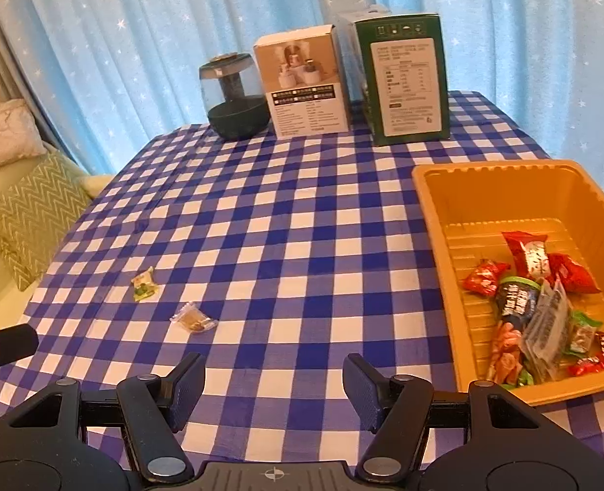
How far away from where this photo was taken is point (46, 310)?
42.2cm

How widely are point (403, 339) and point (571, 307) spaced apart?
0.164m

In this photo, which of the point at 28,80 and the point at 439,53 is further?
the point at 28,80

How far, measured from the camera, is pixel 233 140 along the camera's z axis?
27.78 inches

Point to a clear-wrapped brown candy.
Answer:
(194, 319)

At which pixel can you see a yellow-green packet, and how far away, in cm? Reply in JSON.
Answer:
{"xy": [143, 284], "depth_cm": 40.6}

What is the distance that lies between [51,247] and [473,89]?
1.373 meters

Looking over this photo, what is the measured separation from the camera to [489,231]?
1.230 feet

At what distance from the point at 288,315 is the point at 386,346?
0.325ft

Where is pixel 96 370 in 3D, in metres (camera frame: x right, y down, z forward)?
(-0.215, 0.129, 0.329)

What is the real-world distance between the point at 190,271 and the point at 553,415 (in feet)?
1.321

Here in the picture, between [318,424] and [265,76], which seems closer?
[318,424]

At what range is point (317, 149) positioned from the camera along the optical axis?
0.595 metres

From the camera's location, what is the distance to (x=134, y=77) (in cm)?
101.1

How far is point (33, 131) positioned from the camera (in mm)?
1142

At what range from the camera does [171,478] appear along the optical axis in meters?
0.050

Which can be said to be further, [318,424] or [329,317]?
[329,317]

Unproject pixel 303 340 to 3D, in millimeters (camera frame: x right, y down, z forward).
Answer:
(2, 84, 320)

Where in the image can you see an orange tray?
[437,208]

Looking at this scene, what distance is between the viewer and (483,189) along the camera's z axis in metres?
0.371
